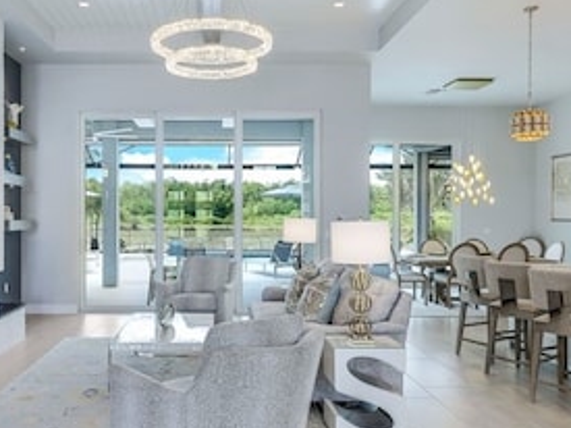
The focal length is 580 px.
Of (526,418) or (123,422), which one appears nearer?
(123,422)

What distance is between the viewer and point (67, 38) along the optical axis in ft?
22.8

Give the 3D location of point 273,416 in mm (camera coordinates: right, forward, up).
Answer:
(-69, 2558, -887)

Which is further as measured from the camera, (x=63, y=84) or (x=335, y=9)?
(x=63, y=84)

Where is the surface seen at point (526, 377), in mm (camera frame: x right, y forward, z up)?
(1990, 5235, -1381)

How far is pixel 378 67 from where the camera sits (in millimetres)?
8037

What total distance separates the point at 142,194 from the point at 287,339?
566cm

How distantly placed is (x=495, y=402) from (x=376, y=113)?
705 cm

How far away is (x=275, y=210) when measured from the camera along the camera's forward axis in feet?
26.7

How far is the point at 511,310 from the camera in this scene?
5124mm

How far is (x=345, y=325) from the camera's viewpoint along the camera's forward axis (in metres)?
4.24

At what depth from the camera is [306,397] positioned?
2.65 meters

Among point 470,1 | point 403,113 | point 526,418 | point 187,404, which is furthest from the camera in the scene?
point 403,113

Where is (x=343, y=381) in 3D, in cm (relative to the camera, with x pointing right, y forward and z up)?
(33, 362, -102)

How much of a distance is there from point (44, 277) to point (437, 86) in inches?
250

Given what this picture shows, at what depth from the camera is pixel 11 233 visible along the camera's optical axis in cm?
700

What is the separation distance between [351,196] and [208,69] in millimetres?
3058

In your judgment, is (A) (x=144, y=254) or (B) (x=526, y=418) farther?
(A) (x=144, y=254)

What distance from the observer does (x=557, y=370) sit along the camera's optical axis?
16.5 feet

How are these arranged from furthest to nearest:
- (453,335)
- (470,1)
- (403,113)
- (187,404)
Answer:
(403,113) > (453,335) > (470,1) > (187,404)

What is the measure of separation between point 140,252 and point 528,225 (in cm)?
691

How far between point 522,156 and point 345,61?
4759 mm

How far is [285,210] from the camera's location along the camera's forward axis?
816cm
